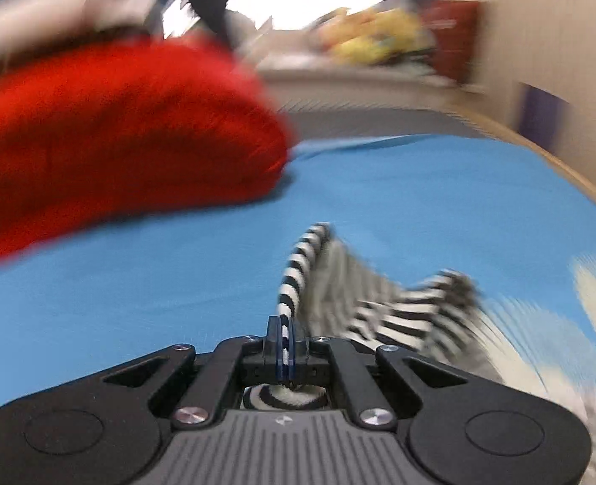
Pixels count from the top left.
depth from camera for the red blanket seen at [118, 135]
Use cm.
29 cm
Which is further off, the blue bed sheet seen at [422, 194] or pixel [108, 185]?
The blue bed sheet seen at [422, 194]
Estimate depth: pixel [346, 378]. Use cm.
8 cm
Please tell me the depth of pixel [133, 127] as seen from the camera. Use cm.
30 cm
